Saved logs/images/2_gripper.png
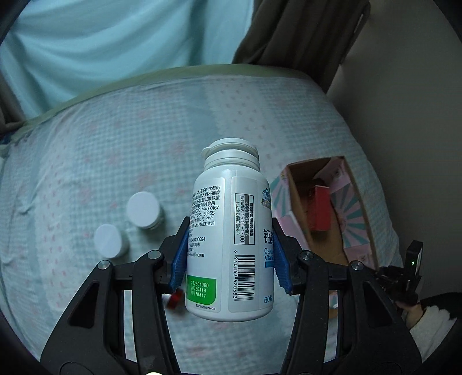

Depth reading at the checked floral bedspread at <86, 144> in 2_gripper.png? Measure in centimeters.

roughly 37.2 centimeters

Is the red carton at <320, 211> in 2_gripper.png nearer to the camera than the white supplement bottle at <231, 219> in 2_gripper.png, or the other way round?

the white supplement bottle

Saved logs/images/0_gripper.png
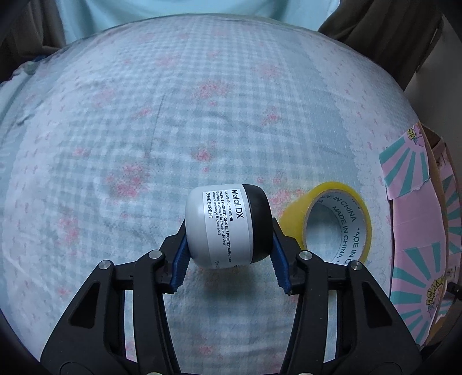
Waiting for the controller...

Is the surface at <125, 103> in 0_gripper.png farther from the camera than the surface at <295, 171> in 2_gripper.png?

no

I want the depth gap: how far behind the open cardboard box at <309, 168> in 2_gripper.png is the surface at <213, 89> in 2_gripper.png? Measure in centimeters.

roughly 14.2 centimeters

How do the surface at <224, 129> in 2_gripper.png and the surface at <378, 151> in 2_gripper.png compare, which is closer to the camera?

the surface at <224, 129> in 2_gripper.png

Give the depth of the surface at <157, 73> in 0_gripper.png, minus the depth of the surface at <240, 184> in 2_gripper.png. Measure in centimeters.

13.2 centimeters

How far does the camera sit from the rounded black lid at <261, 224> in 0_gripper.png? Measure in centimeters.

roughly 9.1 centimeters

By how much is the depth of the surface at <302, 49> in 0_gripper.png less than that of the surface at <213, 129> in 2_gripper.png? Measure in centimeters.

14.2 centimeters

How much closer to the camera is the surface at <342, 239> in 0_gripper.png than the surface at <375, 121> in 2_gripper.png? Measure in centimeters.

38.6 centimeters

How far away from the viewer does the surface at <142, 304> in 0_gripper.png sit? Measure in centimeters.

roughly 4.4 centimeters

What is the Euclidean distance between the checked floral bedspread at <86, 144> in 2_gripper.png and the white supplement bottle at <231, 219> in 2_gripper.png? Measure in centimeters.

roughly 51.1 centimeters

